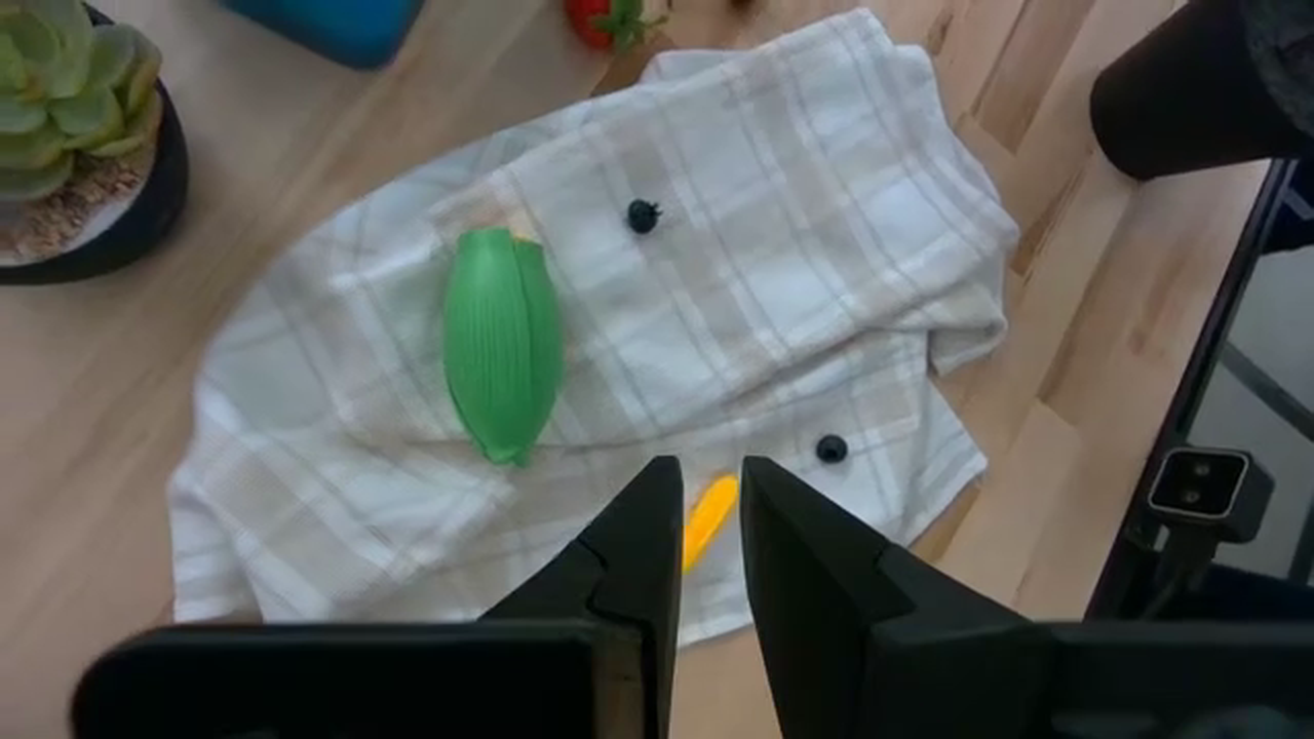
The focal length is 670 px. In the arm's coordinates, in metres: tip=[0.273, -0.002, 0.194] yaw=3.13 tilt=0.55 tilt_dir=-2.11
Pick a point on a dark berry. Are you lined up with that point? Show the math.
Dark berry: pixel (641, 216)
Going straight down, the gripper lands at: (555, 469)
Gap right in the image ≈ 0.033 m
Gap up in the image ≈ 0.112 m
Image right, in the arm's axes = (cos(yaw), sin(yaw)) = (cos(3.13), sin(3.13)) = (-1.000, 0.012)
Image up, in the arm's axes = (-sin(yaw), cos(yaw)) = (-0.012, -1.000)
Move = gap right × image right + gap up × image up = 0.033 × (-1.000, 0.012) + 0.112 × (-0.012, -1.000) = (-0.034, -0.112) m
New position = tip + move = (0.273, -0.002) + (-0.034, -0.112) = (0.239, -0.114) m
Length of the move = √((-0.034)² + (-0.112)²) = 0.117 m
Lined up (within 0.02 m)? 0.117 ≥ 0.02, so no
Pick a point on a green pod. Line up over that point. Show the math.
Green pod: pixel (504, 347)
Going straight down, the gripper lands at: (555, 469)
Gap right in the image ≈ -0.028 m
Gap up in the image ≈ 0.046 m
Image right, in the arm's axes = (cos(yaw), sin(yaw)) = (cos(3.13), sin(3.13)) = (-1.000, 0.012)
Image up, in the arm's axes = (-sin(yaw), cos(yaw)) = (-0.012, -1.000)
Move = gap right × image right + gap up × image up = -0.028 × (-1.000, 0.012) + 0.046 × (-0.012, -1.000) = (0.027, -0.046) m
New position = tip + move = (0.273, -0.002) + (0.027, -0.046) = (0.300, -0.048) m
Length of the move = √(0.027² + (-0.046)²) = 0.053 m
Lined up before the move (within 0.02 m)? 0.053 ≥ 0.02, so no
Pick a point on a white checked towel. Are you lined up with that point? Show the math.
White checked towel: pixel (764, 319)
Going straight down, the gripper lands at: (555, 469)
Gap right in the image ≈ 0.099 m
Gap up in the image ≈ 0.072 m
Image right, in the arm's axes = (cos(yaw), sin(yaw)) = (cos(3.13), sin(3.13)) = (-1.000, 0.012)
Image up, in the arm's axes = (-sin(yaw), cos(yaw)) = (-0.012, -1.000)
Move = gap right × image right + gap up × image up = 0.099 × (-1.000, 0.012) + 0.072 × (-0.012, -1.000) = (-0.100, -0.071) m
New position = tip + move = (0.273, -0.002) + (-0.100, -0.071) = (0.173, -0.073) m
Length of the move = √((-0.100)² + (-0.071)²) = 0.123 m
Lined up (within 0.02 m)? 0.123 ≥ 0.02, so no
